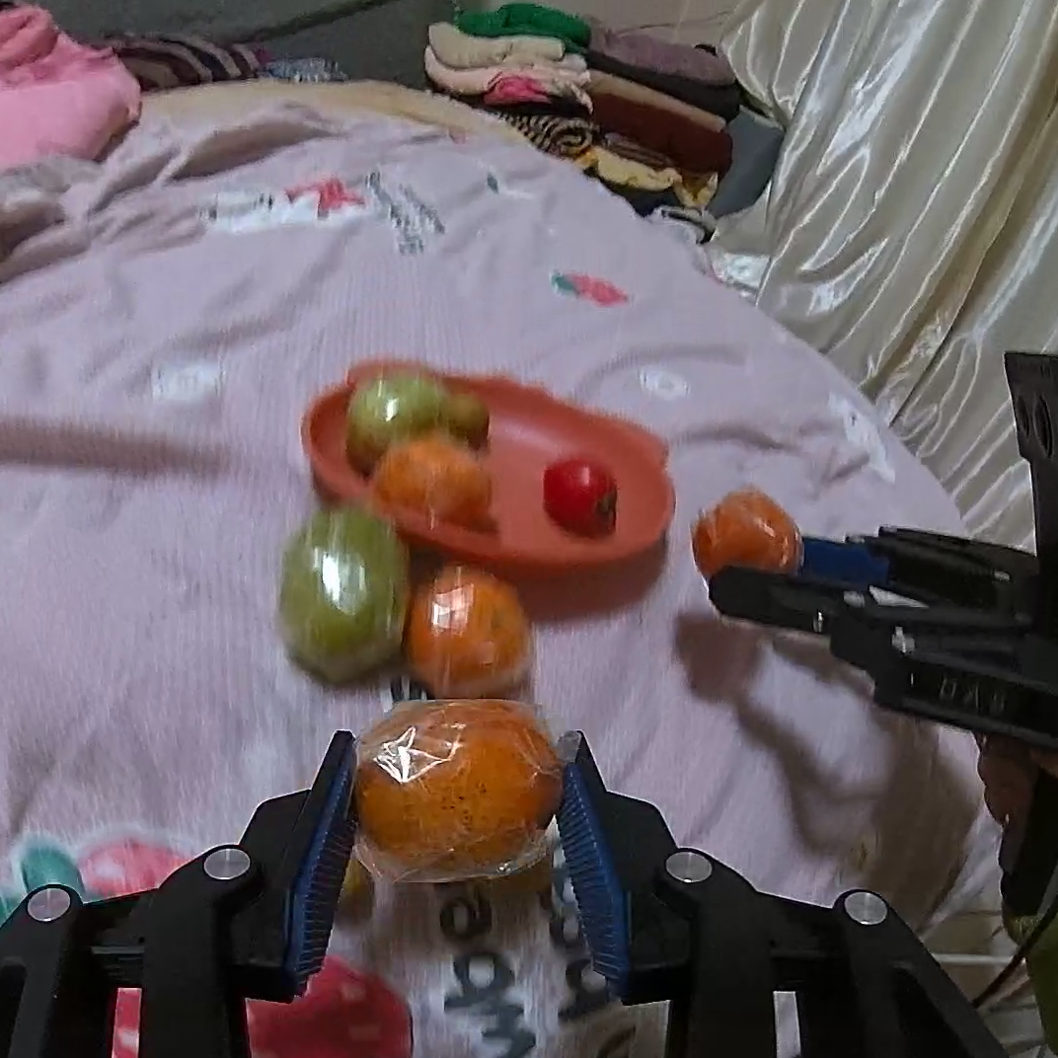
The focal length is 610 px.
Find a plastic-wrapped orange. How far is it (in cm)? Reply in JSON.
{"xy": [457, 784], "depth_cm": 9.5}
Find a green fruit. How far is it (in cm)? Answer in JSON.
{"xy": [342, 569], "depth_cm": 18.0}
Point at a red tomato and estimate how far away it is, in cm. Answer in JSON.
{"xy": [578, 490], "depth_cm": 23.8}
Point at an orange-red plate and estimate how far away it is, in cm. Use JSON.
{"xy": [534, 431], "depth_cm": 28.8}
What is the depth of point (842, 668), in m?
0.243
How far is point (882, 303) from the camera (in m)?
1.097
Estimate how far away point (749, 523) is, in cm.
17.8
